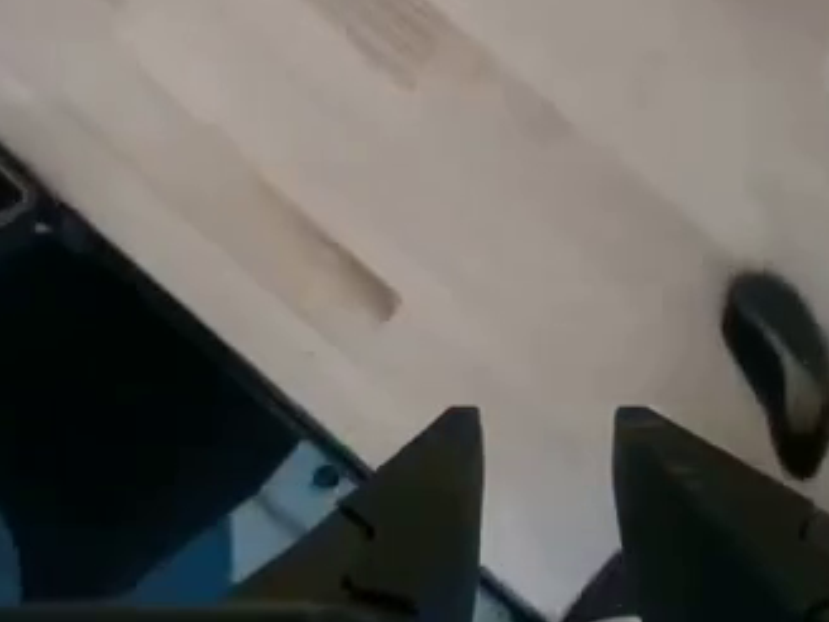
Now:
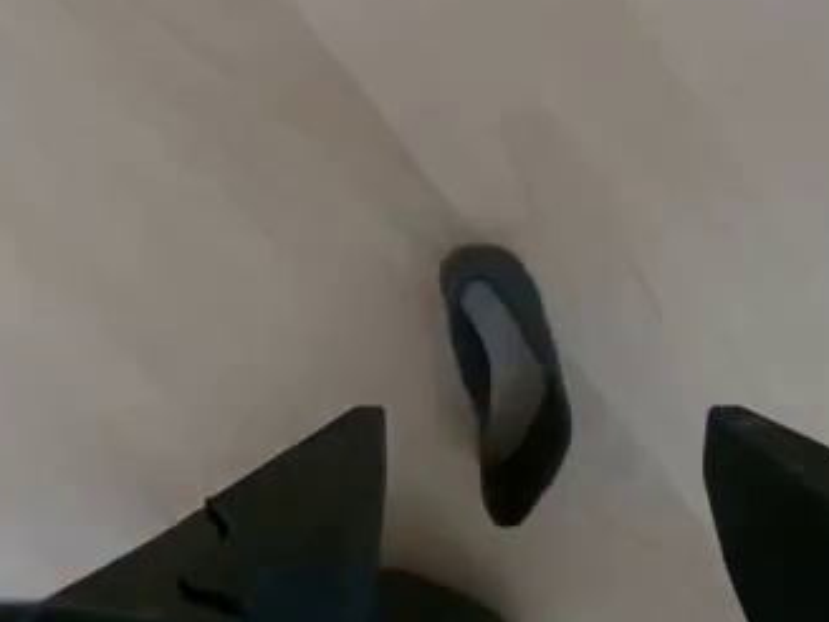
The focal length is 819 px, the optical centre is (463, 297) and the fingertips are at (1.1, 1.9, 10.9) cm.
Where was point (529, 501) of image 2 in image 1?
[814, 465]
